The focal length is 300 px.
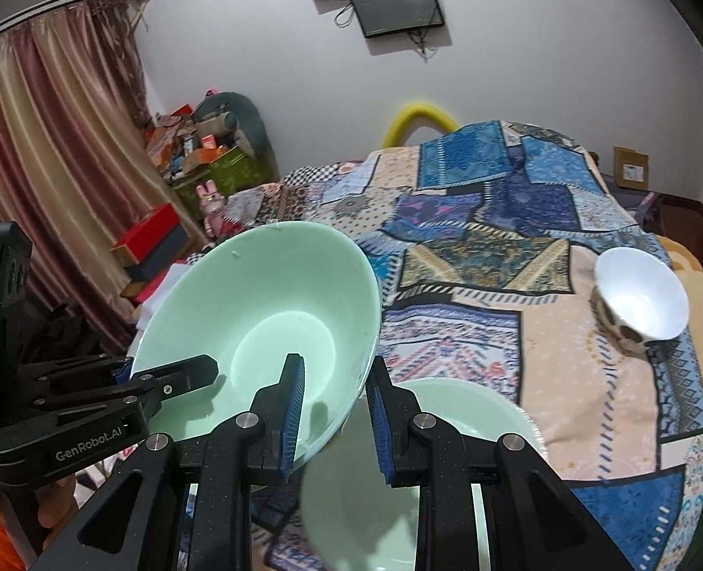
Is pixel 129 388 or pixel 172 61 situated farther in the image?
pixel 172 61

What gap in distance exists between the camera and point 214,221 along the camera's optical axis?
3.340 ft

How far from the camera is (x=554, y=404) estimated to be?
20.5 cm

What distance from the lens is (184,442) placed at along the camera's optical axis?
0.066 metres

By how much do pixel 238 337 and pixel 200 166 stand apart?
152.7 centimetres

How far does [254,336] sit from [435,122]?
5.060 feet

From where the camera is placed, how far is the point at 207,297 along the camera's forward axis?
0.579 ft

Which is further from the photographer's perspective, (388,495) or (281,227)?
(388,495)

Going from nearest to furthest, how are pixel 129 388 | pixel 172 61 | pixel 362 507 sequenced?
pixel 129 388
pixel 362 507
pixel 172 61

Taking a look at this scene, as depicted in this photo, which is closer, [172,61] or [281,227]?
[281,227]

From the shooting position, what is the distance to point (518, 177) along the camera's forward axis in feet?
1.819

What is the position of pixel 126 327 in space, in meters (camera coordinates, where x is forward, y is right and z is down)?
(1.341, -1.290, 0.237)

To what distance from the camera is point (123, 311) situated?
129.8cm

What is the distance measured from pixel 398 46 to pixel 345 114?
50.3cm

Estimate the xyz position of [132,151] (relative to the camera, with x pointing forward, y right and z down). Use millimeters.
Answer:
(1272, -1273, -813)

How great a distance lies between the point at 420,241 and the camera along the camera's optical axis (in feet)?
1.510

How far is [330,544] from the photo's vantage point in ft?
0.538

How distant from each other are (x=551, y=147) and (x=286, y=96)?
142.8cm

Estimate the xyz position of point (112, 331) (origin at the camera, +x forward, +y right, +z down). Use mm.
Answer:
(1291, -1375, 256)

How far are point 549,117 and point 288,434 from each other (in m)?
1.732

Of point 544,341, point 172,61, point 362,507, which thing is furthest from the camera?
point 172,61

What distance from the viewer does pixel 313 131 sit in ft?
5.132

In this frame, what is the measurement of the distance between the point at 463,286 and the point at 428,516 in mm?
327
